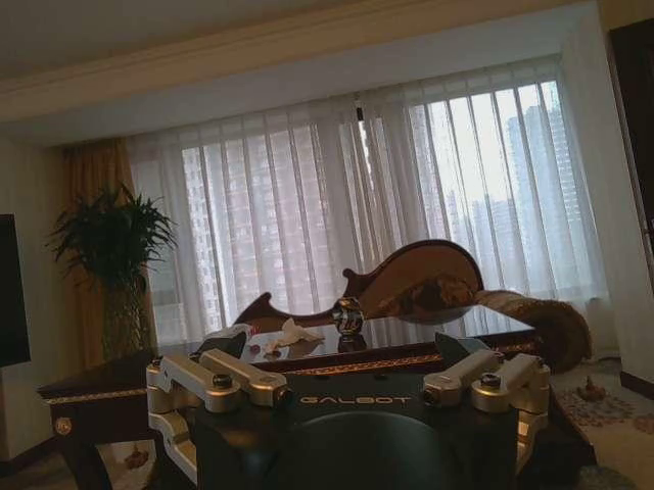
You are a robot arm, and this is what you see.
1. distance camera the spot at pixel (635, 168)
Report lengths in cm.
About 200.9 cm from the camera.
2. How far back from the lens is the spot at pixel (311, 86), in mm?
Somewhere near 2759 mm.
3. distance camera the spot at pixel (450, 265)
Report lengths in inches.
I'd estimate 95.4 in.
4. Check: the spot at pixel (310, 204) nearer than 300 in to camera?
Yes.
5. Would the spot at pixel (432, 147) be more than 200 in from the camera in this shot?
No.
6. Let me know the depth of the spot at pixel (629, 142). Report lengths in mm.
2022 mm or so.
